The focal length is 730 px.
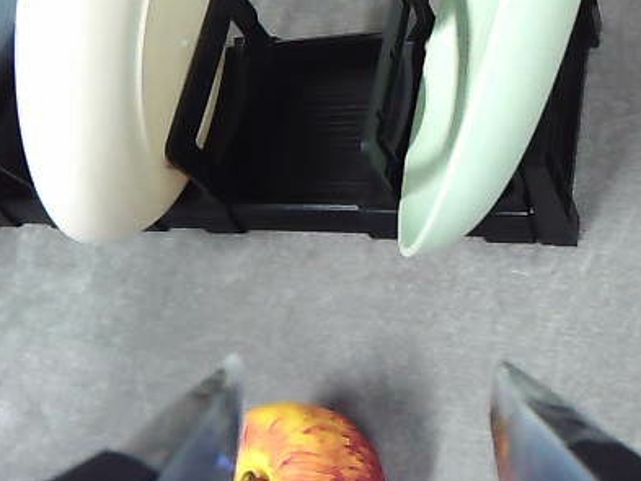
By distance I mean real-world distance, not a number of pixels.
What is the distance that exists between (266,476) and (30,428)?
194mm

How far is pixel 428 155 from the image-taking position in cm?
34.3

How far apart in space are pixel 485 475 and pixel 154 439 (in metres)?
0.230

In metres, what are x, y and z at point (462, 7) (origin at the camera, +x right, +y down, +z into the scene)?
(0.067, -0.110, 0.345)

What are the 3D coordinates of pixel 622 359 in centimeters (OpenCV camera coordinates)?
(12.3, 4.9, 29.3)

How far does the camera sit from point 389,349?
0.340 meters

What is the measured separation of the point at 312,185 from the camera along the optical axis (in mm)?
390

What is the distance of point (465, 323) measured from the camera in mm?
328

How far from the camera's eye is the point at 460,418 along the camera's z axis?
313 mm

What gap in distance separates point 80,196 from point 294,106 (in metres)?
0.156

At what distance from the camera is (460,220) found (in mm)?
235

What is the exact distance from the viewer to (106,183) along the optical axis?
0.299 meters

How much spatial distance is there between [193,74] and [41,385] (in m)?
0.197

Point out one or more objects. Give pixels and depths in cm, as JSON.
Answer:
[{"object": "white plate", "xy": [119, 38], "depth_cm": 27.7}, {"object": "green plate", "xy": [503, 33], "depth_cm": 19.3}]

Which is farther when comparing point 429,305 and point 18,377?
point 18,377

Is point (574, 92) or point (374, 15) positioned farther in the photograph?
point (374, 15)

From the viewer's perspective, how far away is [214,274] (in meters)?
0.401

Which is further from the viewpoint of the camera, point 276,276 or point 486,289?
point 276,276
